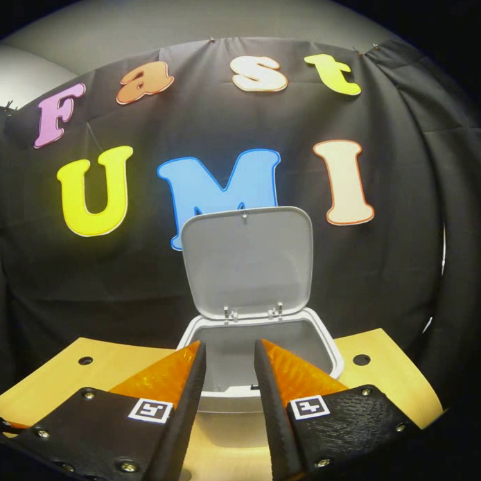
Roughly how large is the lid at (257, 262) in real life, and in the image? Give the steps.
Real size ≈ 19.0 cm
Edges: (186, 268), (312, 258)
Size in the image = √((312 − 186)² + (268 − 258)²) = 126 px
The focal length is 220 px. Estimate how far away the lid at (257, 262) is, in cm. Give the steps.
Depth = focal length × real size / size in the image = 220 × 19.0 / 126 = 33.2 cm
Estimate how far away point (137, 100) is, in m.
0.527
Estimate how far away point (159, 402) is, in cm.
6.3
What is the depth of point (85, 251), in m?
0.625
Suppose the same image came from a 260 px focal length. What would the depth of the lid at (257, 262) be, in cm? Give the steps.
Depth = focal length × real size / size in the image = 260 × 19.0 / 126 = 39.2 cm
